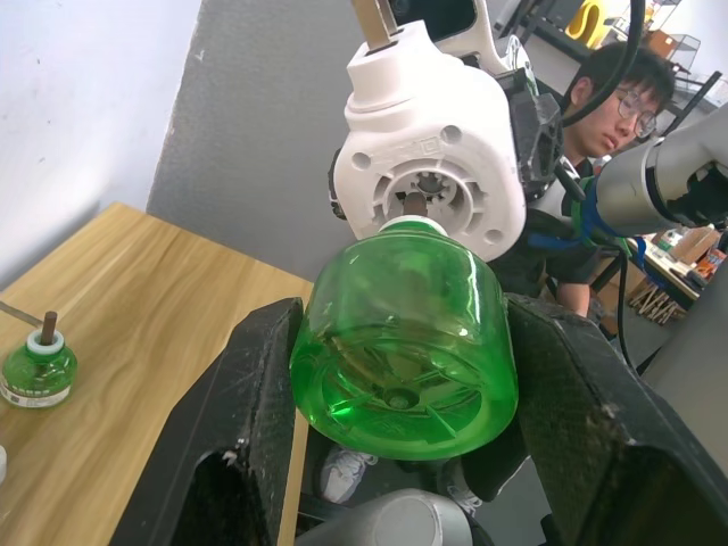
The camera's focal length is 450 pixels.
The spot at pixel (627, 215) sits 29.1cm from the camera.
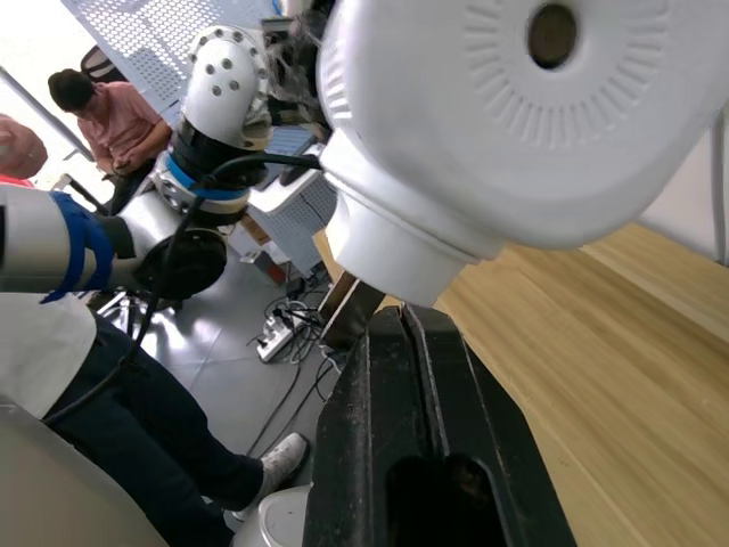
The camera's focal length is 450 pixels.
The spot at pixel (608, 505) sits 31.2cm from the camera.
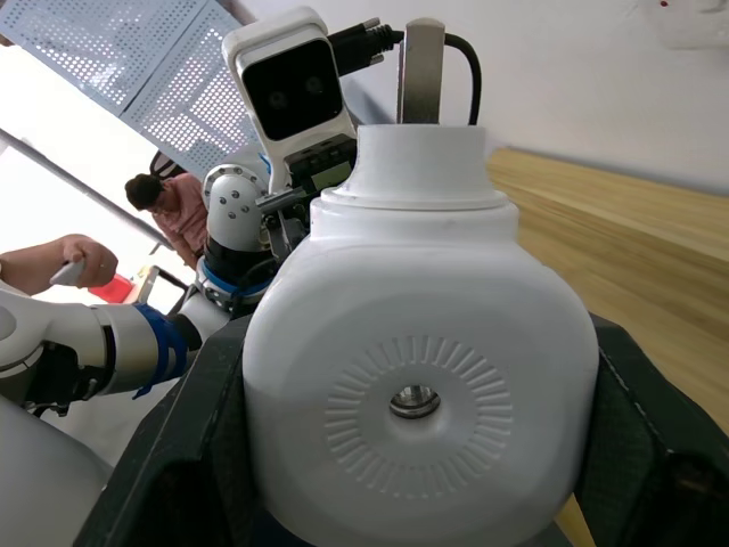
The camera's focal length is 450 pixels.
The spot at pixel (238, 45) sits 19.4cm from the camera.
